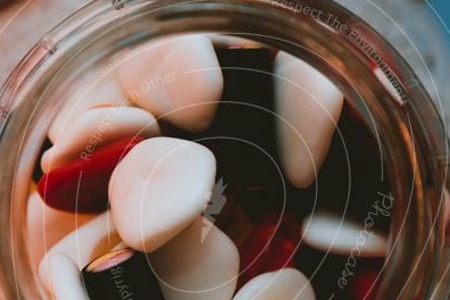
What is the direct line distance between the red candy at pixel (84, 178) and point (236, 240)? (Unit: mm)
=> Approximately 33 millimeters.
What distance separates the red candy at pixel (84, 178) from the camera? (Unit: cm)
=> I'd say 23.5 centimeters.
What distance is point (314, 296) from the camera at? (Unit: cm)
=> I'd say 23.7 centimeters.
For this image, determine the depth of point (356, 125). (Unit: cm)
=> Around 24.0 centimeters.
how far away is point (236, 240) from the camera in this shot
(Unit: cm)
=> Approximately 23.6 centimeters.
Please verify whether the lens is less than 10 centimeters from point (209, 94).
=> no
